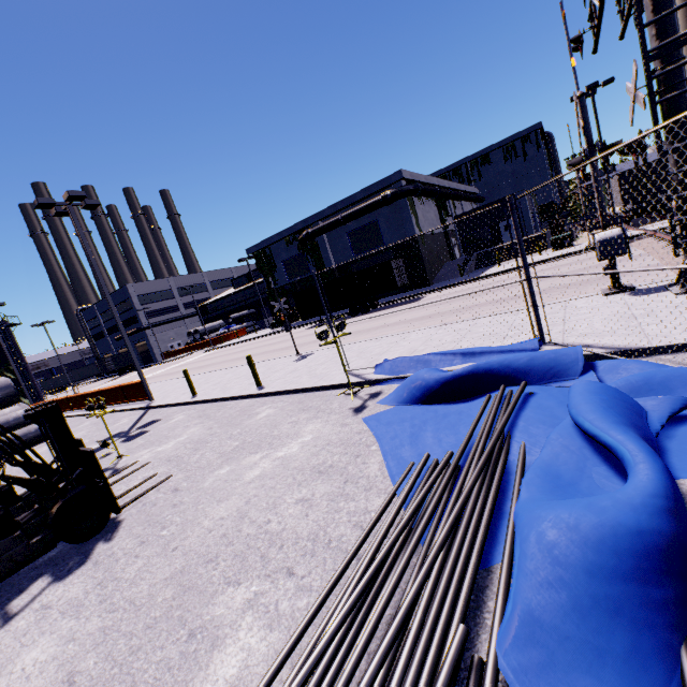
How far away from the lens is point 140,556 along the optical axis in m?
4.61

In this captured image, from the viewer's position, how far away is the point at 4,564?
475 centimetres

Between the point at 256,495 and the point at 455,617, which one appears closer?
the point at 455,617

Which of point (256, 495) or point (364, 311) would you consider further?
point (364, 311)

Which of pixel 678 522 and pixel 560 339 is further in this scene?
pixel 560 339

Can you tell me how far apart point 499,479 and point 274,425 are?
219 inches

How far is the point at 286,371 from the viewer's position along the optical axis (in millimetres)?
13359

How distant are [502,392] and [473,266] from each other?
107 feet

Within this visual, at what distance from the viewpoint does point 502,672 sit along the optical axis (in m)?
2.01

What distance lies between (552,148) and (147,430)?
7112cm

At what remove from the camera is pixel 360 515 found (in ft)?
13.1

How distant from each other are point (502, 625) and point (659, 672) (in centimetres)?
75

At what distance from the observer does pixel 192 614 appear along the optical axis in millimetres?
3363

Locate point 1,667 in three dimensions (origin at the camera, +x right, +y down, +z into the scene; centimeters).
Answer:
(-347, 328, 348)

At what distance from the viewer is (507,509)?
11.0 ft

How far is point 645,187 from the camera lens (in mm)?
24516

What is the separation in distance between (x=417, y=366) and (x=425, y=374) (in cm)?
168

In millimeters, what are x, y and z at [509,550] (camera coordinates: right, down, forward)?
(1331, 1658, 2756)

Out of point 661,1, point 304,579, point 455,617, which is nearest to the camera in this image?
point 455,617

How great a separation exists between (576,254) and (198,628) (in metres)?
26.4

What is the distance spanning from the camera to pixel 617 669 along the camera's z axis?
1811 millimetres

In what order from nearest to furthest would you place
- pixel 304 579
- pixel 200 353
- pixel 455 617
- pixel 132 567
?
pixel 455 617
pixel 304 579
pixel 132 567
pixel 200 353

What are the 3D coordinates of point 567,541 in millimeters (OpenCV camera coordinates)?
(1458, 1291, 2238)
